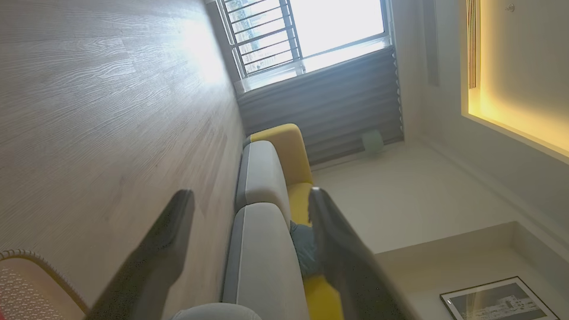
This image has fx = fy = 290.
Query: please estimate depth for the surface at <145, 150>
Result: Depth: 3.4 feet.
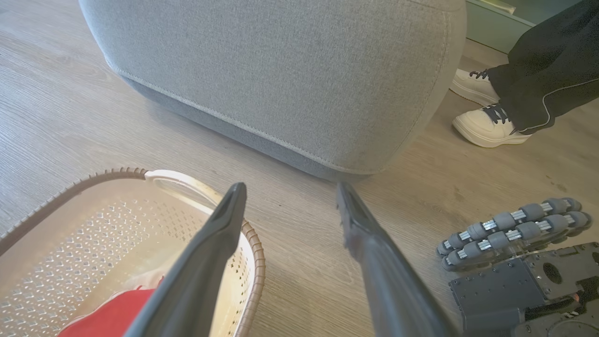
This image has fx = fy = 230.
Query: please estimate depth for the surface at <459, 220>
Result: Depth: 1.6 feet.
